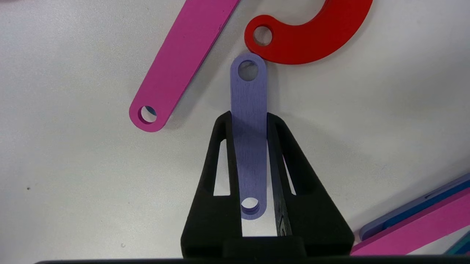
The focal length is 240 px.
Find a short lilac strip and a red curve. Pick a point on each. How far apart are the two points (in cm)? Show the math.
Short lilac strip: pixel (249, 91), depth ≈ 11.6 cm
Red curve: pixel (312, 34), depth ≈ 11.1 cm
Gap in the image plane ≈ 3.9 cm
Depth gap = 11.6 - 11.1 = 0.5 cm
Total distance = sqrt(gap in the image plane^2 + depth gap^2) = sqrt(3.9^2 + 0.5^2) = 3.9 cm
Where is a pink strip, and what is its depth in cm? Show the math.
Position in the image: (184, 62)
Opposite edges: (160, 47), (198, 69)
Apparent span = sqrt((198 - 160)^2 + (69 - 47)^2) = 44 px
Physical span ≈ 2.0 cm
Depth = focal length * physical span / apparent span = 240 * 2.0 / 44 = 10.9 cm
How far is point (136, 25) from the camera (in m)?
0.119
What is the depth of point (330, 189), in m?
0.143
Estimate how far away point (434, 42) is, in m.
0.117
